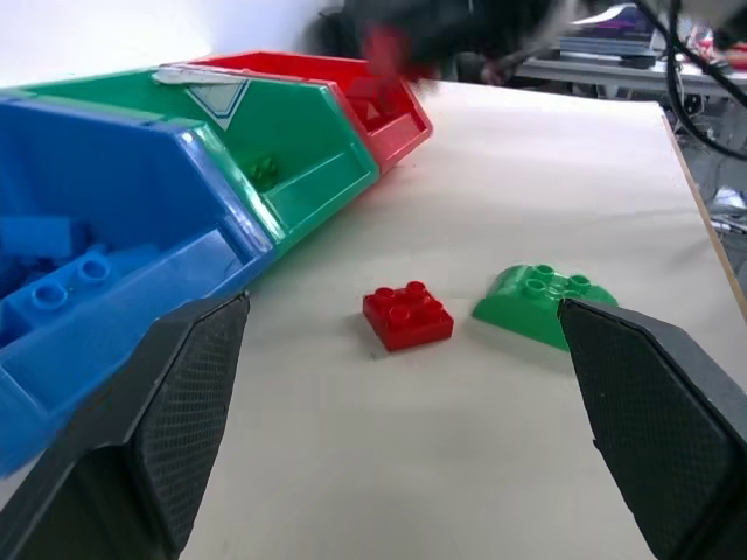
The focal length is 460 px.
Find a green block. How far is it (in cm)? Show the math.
Pixel: (519, 303)
Endpoints: (534, 339), (557, 274)
Span in the image = √((557 − 534)² + (339 − 274)²) = 69 px
Actual span ≈ 3.6 cm
Depth = focal length × actual span / span in the image = 460 × 3.6 / 69 = 24.0 cm
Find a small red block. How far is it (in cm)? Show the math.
Pixel: (409, 317)
Endpoints: (370, 323), (443, 306)
Span in the image = √((443 − 370)² + (323 − 306)²) = 75 px
Actual span ≈ 3.8 cm
Depth = focal length × actual span / span in the image = 460 × 3.8 / 75 = 23.3 cm
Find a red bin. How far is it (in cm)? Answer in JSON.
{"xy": [382, 107], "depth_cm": 34.5}
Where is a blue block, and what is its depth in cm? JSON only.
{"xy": [53, 238], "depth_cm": 20.1}
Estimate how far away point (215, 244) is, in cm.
17.8
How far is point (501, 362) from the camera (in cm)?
22.1
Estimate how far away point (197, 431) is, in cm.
7.3
